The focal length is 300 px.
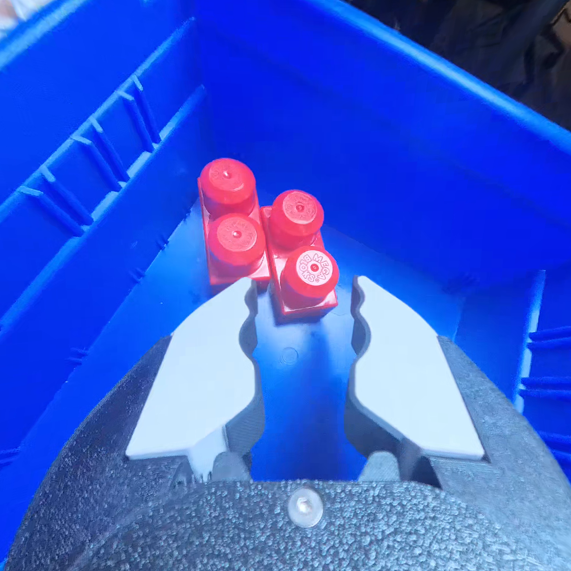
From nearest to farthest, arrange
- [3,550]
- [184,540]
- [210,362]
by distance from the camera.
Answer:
1. [184,540]
2. [210,362]
3. [3,550]

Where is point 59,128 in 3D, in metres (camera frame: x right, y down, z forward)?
(-0.068, -0.047, 0.098)

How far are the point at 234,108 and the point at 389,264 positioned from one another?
126mm

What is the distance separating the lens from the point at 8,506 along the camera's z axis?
0.425 ft

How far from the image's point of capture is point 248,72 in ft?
0.447

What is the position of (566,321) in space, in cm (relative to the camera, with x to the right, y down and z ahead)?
(12.4, 1.6, 12.1)

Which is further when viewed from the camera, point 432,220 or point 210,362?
point 432,220

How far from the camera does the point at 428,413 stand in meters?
0.065

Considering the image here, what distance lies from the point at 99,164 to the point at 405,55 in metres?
0.114

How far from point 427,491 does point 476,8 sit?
7.811 ft

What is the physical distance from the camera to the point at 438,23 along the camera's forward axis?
134.5 centimetres

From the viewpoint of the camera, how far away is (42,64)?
0.087 meters

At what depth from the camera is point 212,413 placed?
0.069 meters

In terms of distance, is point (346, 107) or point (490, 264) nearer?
point (346, 107)

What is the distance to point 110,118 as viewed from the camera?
11.1cm

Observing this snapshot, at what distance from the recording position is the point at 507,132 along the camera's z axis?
108mm

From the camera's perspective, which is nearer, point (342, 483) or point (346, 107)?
point (342, 483)

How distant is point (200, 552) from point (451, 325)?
18.6 cm

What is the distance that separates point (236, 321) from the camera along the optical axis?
99 millimetres

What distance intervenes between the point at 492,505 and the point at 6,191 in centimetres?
14.0

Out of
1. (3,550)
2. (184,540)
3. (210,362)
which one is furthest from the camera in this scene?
(3,550)

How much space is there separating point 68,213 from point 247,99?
0.093 meters

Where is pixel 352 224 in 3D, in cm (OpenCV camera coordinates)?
(4.3, -3.7, 18.6)
